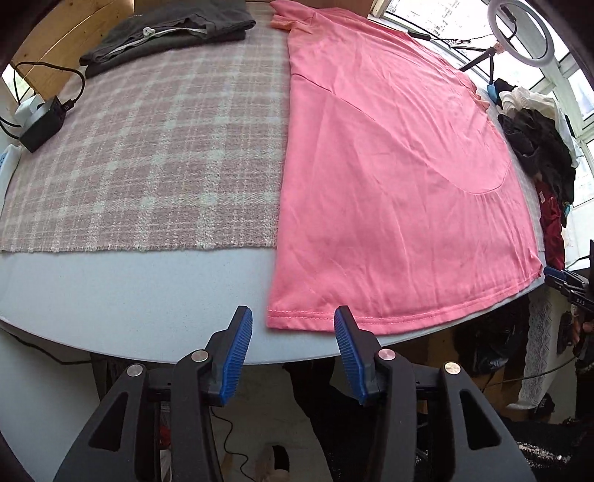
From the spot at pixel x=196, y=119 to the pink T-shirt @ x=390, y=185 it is 27.4 centimetres.
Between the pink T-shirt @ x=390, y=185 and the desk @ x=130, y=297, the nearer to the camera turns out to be the desk.
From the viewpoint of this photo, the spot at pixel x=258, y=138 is 25.9 centimetres away.
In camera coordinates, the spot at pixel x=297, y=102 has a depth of 27.7 centimetres.
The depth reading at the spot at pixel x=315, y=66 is 30.7 centimetres.
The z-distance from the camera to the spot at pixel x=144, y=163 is 22.3 centimetres.
